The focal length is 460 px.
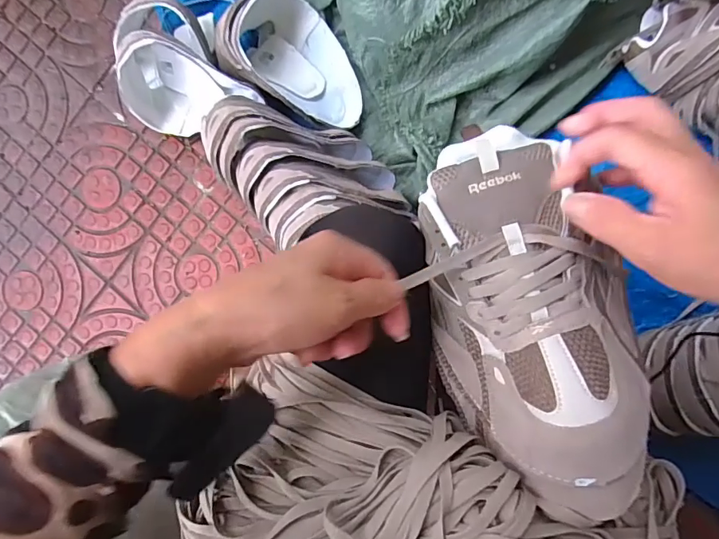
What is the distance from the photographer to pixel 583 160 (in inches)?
10.95

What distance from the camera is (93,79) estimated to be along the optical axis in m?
0.852

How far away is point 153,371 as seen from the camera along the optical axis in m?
0.213

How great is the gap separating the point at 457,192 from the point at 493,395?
137mm

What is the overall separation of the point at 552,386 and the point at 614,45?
0.698 metres

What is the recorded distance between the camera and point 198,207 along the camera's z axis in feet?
2.775

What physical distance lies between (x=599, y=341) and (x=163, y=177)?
0.789 metres

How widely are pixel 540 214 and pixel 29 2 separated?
3.292 feet

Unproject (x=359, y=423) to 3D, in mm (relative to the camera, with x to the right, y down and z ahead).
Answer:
(0, 105, 310)

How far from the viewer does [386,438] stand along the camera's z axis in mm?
302

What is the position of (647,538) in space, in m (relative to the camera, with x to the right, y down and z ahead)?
(0.182, 0.170, 0.288)

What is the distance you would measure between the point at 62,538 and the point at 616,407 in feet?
0.934

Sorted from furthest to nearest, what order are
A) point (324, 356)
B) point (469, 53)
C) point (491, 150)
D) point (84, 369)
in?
1. point (469, 53)
2. point (491, 150)
3. point (324, 356)
4. point (84, 369)

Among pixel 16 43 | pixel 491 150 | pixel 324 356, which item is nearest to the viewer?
pixel 324 356

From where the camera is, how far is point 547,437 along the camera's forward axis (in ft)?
0.859

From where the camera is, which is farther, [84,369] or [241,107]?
[241,107]

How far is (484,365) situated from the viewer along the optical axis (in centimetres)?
31.2

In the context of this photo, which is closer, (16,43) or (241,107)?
(241,107)

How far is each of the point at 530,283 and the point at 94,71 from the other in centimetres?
88.4

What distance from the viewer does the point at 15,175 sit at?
2.876 feet

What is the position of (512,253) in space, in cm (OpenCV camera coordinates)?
(9.9, -0.9, 30.1)

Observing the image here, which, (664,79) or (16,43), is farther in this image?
(16,43)

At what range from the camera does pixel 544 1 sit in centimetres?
68.9
